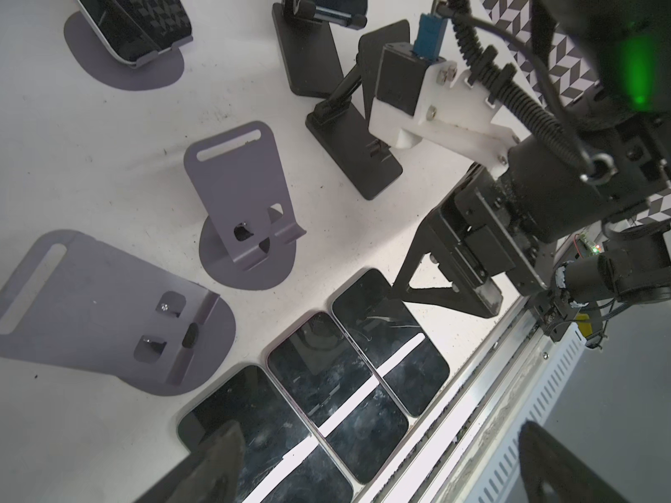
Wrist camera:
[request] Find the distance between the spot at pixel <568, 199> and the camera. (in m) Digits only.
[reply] 0.122
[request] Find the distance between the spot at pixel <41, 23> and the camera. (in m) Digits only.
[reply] 0.293
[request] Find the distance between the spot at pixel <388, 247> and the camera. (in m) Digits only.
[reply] 0.335
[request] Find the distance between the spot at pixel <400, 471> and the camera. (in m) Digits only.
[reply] 0.266
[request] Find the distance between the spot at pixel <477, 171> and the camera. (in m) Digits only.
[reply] 0.143
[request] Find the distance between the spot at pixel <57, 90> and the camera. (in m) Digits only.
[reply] 0.279
